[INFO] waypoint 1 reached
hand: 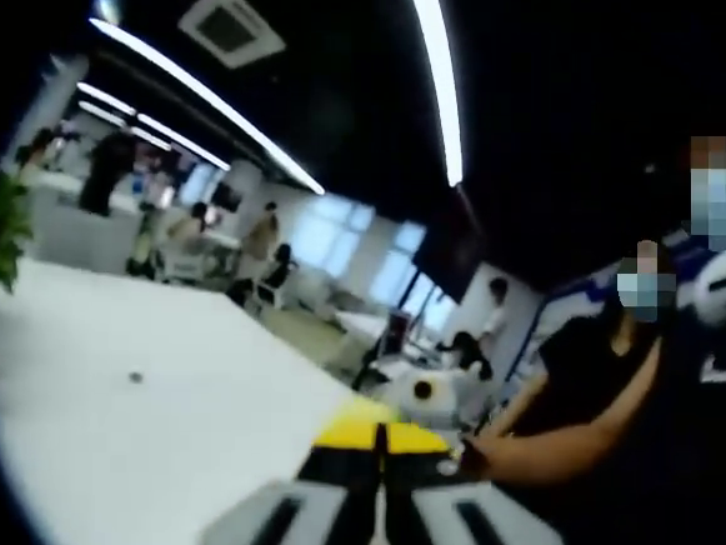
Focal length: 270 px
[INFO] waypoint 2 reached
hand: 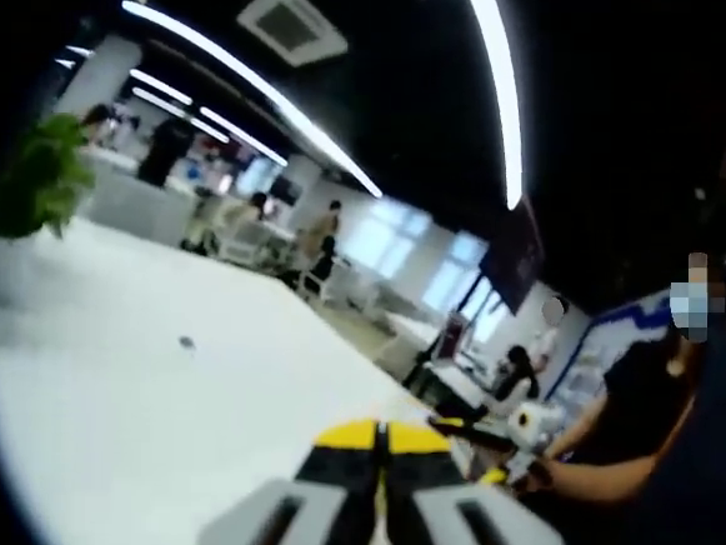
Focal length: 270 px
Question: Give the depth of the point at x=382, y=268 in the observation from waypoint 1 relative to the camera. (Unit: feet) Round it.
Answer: 15 ft

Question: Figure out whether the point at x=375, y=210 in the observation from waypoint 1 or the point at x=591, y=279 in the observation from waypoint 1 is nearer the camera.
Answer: the point at x=591, y=279 in the observation from waypoint 1

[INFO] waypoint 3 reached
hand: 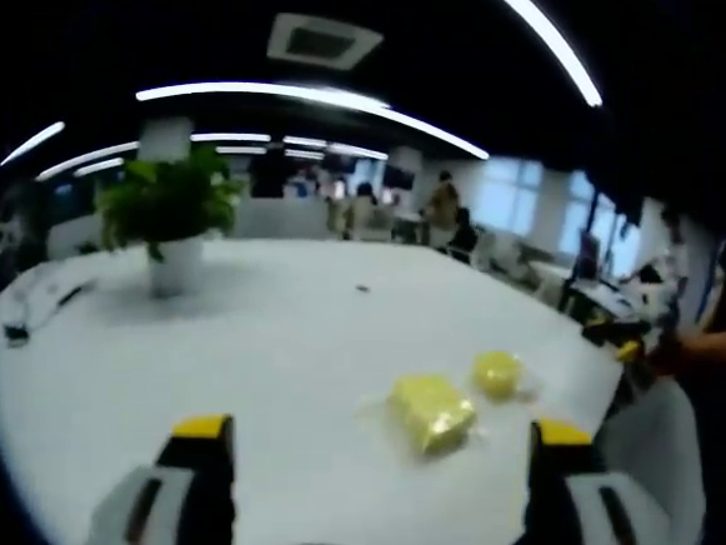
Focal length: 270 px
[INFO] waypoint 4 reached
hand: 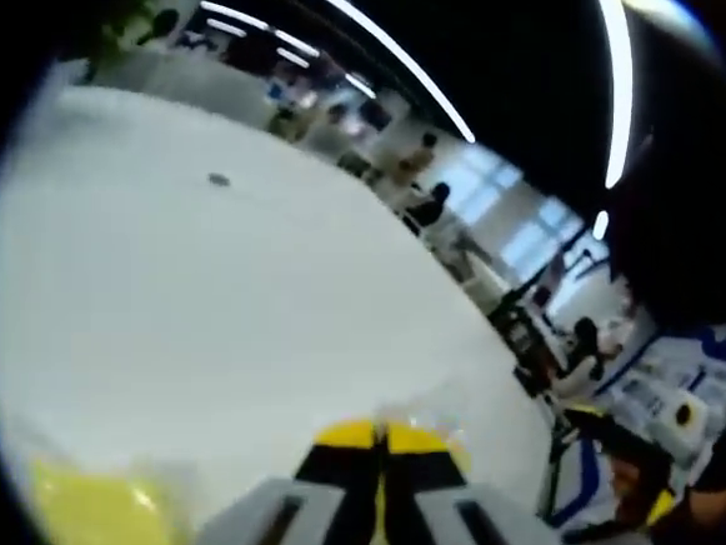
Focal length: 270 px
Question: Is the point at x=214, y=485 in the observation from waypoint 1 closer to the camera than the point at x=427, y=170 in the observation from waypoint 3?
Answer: yes

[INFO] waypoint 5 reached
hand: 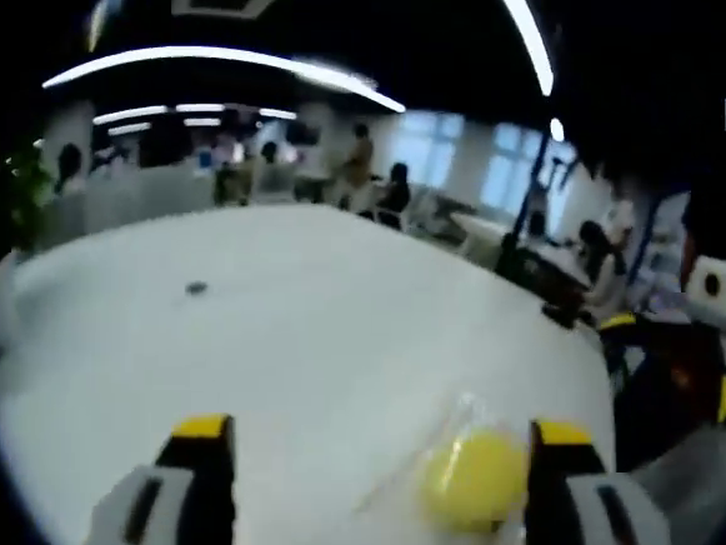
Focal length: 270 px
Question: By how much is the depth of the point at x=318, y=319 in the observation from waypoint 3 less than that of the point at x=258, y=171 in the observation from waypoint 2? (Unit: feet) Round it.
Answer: 15 ft

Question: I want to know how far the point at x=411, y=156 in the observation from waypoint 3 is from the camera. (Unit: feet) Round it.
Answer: 19 ft

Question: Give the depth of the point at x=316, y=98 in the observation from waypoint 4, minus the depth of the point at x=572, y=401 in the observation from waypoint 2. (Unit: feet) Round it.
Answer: 2 ft

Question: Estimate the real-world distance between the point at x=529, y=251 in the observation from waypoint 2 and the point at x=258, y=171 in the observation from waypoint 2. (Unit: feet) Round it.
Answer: 18 ft

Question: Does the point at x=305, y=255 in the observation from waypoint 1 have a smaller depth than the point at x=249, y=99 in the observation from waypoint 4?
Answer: no

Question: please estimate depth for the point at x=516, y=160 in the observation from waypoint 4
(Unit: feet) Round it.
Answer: 12 ft

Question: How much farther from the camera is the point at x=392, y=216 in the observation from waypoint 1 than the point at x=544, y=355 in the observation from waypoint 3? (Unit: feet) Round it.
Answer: 14 ft

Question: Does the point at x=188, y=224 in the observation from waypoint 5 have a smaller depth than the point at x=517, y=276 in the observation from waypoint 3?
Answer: yes

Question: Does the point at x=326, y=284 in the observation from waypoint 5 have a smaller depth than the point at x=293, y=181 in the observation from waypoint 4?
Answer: yes

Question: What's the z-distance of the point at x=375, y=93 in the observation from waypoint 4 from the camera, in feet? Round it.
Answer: 15 ft

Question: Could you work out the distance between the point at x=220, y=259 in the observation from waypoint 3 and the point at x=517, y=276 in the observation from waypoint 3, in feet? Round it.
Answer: 15 ft

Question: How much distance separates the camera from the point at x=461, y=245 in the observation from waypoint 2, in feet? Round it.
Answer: 14 ft

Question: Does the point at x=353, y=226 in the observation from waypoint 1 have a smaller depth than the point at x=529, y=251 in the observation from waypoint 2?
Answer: no

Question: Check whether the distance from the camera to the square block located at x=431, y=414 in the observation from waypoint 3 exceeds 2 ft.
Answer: no

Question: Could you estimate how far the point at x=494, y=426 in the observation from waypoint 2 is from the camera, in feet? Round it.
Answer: 1 ft

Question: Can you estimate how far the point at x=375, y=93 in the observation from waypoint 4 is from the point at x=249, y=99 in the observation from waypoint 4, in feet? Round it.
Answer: 12 ft

